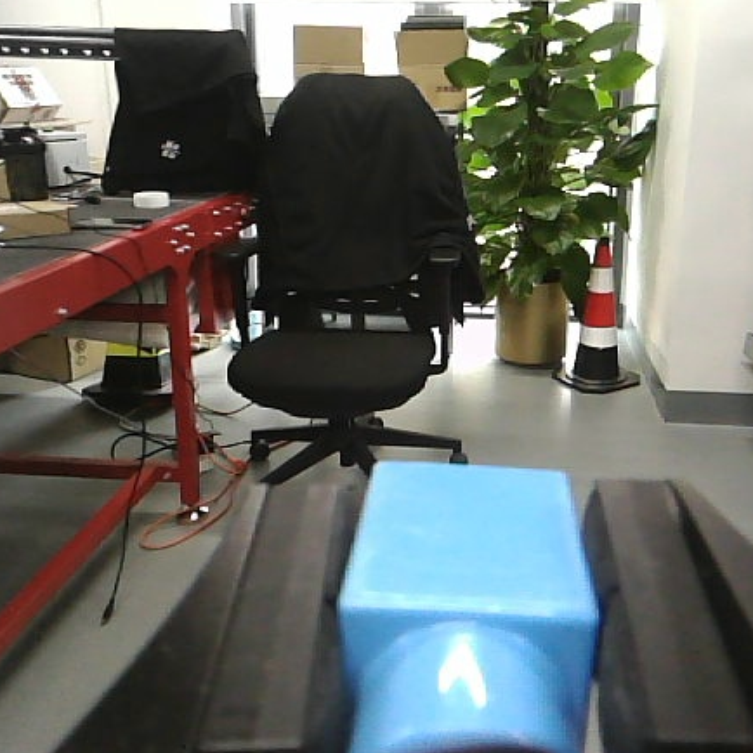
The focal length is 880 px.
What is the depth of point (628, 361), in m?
3.25
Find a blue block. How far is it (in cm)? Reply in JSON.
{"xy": [467, 583], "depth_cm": 8.8}
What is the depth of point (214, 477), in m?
2.39
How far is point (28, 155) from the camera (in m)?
1.93
